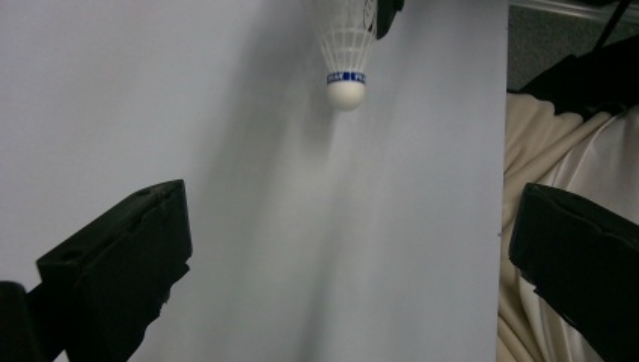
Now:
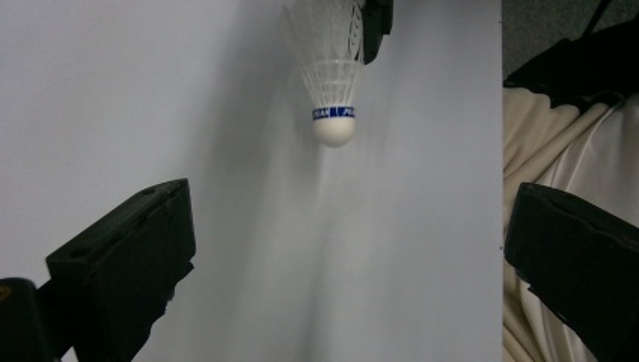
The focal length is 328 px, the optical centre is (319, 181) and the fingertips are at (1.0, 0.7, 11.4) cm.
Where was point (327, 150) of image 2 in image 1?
[339, 115]
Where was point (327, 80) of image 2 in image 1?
[342, 47]
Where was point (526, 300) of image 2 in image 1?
[525, 294]
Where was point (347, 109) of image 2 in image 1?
[358, 75]
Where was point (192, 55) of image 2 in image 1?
[219, 35]
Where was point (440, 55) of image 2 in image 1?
[447, 50]
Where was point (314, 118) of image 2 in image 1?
[328, 82]
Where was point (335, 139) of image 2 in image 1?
[346, 102]
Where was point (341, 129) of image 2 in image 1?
[352, 93]
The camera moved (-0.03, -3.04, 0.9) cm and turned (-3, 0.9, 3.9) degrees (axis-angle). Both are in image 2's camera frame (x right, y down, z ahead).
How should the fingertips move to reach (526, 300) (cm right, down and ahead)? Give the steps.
Match in image 1: (525, 294)
Lens distortion: small
Without the rotation = (525, 294) rotated by (3, -0.9, -3.9) degrees = (521, 260)
Parallax in y = 260 − 300 = -40 px
Pixels from centre = 260 − 181 = 79 px
Depth = (focal length × move down − pixels from centre × move ahead) ÷ parallax = (328 × (-3.04) − 79 × 0.9) ÷ (-40) = (-997.12 − 71.1) ÷ (-40) = -1068.22 ÷ (-40) = 26.7 cm
Right of the camera ≈ 17.0 cm
Down from the camera ≈ 9.9 cm
From the fingertips = (right, down, depth) − fingertips = (17.0, 9.9, 26.7) − (1.0, 0.7, 11.4) = (16.0, 9.2, 15.3) cm
Is that point where the fingertips would close? no
